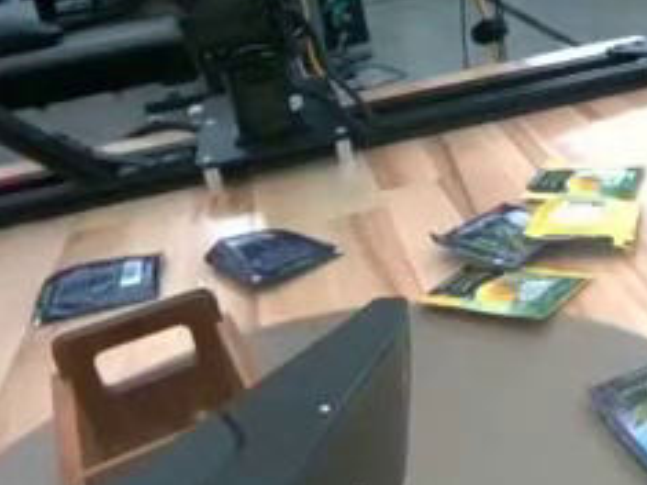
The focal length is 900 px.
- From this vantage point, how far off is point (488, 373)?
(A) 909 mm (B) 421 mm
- B
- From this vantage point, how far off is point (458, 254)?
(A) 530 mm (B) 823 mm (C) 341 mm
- A
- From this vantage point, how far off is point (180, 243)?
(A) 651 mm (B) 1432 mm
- A
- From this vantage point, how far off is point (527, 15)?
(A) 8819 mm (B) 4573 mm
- B
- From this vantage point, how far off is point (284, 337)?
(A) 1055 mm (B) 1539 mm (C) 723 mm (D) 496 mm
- D
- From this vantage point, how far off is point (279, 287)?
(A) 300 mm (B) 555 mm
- B
